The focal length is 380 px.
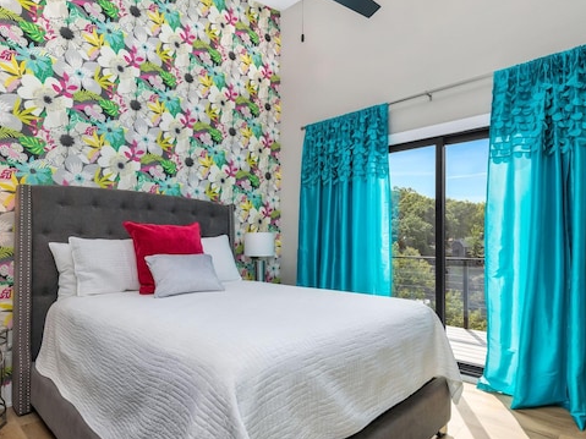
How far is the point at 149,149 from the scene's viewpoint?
3.15 meters

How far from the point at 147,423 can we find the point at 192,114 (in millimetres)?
2800

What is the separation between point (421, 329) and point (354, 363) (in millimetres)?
577

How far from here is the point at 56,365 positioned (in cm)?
198

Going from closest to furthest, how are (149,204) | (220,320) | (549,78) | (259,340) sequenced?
(259,340), (220,320), (549,78), (149,204)

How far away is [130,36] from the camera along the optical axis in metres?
3.07

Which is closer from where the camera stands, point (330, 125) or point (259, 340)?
point (259, 340)

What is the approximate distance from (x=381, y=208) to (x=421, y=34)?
1395mm

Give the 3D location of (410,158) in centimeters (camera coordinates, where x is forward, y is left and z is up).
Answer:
(334, -104, 54)

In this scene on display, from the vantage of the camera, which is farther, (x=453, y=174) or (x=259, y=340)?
(x=453, y=174)

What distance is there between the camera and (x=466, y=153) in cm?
305

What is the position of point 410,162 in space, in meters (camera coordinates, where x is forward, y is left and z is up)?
(3.34, -1.04, 0.50)

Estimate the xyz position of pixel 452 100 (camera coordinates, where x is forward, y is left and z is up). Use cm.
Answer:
(283, -118, 88)

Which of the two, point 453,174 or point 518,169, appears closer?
point 518,169

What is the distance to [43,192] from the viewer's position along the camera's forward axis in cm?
245

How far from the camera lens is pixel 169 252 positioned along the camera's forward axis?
248 cm

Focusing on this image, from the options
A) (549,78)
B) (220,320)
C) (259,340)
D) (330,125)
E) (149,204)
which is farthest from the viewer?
(330,125)

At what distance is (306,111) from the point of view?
393 centimetres

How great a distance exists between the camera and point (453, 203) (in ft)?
10.1

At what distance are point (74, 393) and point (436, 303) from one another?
2560 mm

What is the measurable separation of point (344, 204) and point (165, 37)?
209 centimetres

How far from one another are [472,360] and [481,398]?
0.66m

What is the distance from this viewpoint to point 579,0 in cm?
231
